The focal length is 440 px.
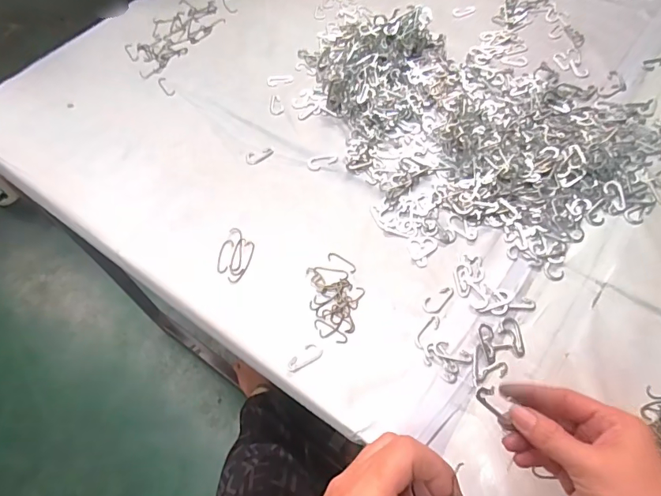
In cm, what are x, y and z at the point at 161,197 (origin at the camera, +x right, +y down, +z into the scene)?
(-20.5, -6.1, 53.2)

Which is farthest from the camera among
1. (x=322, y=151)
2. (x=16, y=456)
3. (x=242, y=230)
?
(x=16, y=456)

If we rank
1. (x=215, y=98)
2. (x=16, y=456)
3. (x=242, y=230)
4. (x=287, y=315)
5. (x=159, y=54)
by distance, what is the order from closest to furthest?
(x=287, y=315) → (x=242, y=230) → (x=215, y=98) → (x=159, y=54) → (x=16, y=456)

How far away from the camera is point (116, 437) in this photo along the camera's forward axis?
1210 millimetres

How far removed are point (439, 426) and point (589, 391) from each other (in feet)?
0.452

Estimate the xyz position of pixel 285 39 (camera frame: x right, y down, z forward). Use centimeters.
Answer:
(-7.1, -32.7, 68.8)

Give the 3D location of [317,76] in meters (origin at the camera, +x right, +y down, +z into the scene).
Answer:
(-0.018, -0.249, 0.635)

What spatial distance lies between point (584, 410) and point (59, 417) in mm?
1375

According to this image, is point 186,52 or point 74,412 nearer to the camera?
point 186,52

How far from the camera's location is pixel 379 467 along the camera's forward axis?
0.749 ft

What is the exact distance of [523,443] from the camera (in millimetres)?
302

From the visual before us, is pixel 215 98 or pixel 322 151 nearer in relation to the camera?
pixel 322 151

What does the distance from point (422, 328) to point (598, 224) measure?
0.233m

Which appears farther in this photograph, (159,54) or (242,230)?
(159,54)

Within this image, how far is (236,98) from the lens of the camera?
61.4 centimetres

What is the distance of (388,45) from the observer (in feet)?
2.062

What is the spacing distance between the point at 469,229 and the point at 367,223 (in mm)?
111

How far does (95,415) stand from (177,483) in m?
0.356

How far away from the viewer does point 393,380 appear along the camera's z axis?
0.398m

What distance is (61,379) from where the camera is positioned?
1.278 metres

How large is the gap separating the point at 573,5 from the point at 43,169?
0.810 meters

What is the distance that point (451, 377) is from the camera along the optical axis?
39.5 centimetres

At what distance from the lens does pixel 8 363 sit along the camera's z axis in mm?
1294
